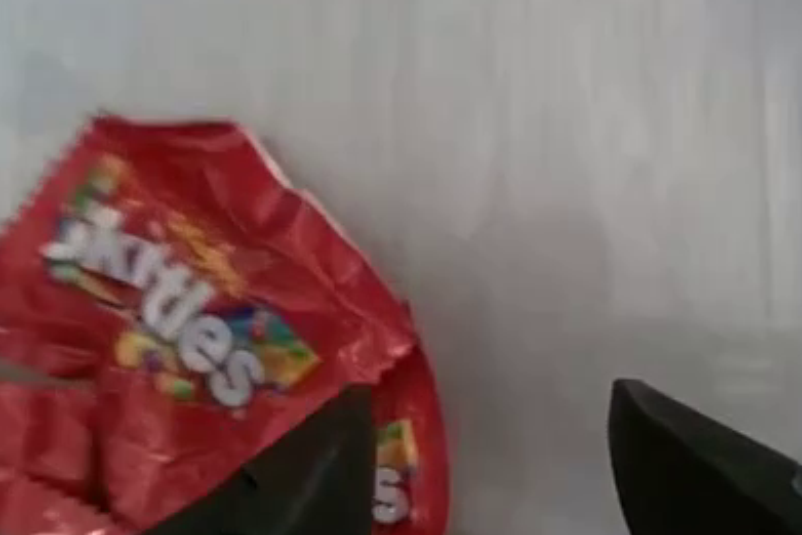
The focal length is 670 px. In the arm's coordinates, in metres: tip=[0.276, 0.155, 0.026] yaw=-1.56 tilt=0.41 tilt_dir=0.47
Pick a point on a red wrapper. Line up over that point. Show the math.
Red wrapper: pixel (173, 339)
Where the gripper would land: (512, 399)
Gap right in the image ≈ -0.066 m
Gap up in the image ≈ 0.013 m
Image right, in the arm's axes = (cos(yaw), sin(yaw)) = (cos(-1.56), sin(-1.56)) = (0.011, -1.000)
Image up, in the arm's axes = (-sin(yaw), cos(yaw)) = (1.000, 0.011)
Move = gap right × image right + gap up × image up = -0.066 × (0.011, -1.000) + 0.013 × (1.000, 0.011) = (0.012, 0.066) m
Target = tip + move = (0.276, 0.155) + (0.012, 0.066) = (0.288, 0.221) m
Distance to move = √(0.012² + 0.066²) = 0.067 m
Lined up before moving (within 0.02 m)? 0.067 ≥ 0.02, so no
